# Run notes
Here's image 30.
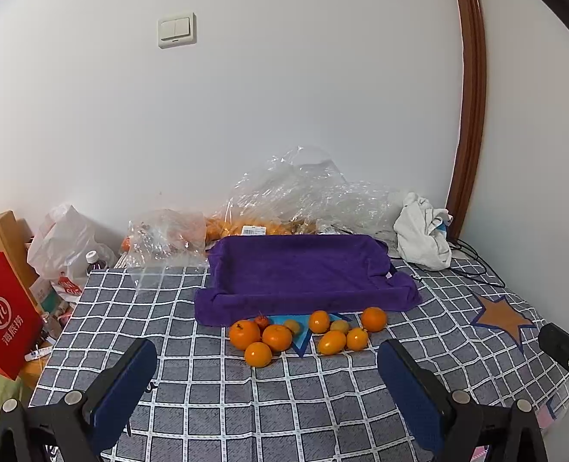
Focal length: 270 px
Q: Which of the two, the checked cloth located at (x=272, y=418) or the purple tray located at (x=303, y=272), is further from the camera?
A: The purple tray.
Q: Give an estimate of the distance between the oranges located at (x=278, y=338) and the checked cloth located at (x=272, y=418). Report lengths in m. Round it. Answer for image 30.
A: 0.11 m.
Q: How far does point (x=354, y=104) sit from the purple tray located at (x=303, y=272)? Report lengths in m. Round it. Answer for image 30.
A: 0.44 m.
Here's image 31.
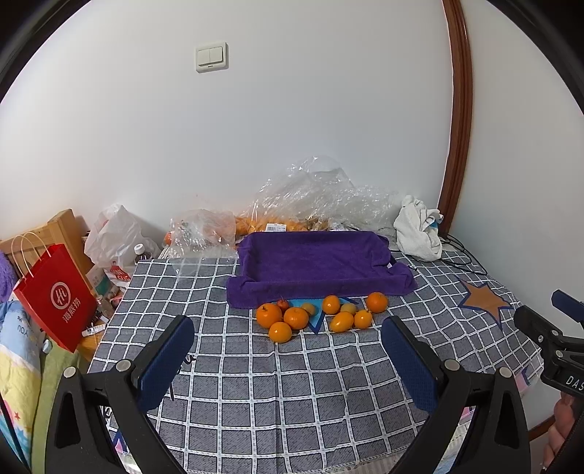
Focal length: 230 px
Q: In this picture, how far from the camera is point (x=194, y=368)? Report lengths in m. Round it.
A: 0.28 m.
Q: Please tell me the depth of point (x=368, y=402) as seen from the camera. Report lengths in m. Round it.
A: 0.24 m.
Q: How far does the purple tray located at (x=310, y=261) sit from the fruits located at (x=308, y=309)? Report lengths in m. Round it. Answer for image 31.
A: 0.17 m.
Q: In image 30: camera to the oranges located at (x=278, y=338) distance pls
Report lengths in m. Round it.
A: 0.33 m.
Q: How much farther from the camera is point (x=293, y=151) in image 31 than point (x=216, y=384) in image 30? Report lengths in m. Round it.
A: 0.32 m.
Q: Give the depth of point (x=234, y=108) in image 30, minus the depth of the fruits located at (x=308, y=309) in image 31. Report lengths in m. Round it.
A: 0.20 m.
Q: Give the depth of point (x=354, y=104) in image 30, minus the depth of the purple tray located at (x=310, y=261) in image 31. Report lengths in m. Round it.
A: 0.08 m.
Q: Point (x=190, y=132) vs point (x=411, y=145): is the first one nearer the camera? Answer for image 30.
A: Yes.
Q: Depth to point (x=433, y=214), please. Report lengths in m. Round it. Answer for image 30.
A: 0.56 m.
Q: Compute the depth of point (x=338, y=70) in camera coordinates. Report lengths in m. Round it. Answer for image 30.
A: 0.56 m.
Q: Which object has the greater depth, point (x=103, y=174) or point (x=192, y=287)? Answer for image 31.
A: Point (x=103, y=174).
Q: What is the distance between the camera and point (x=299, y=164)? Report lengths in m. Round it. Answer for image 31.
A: 0.62 m.
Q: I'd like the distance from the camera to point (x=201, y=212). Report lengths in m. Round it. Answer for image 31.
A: 0.57 m.
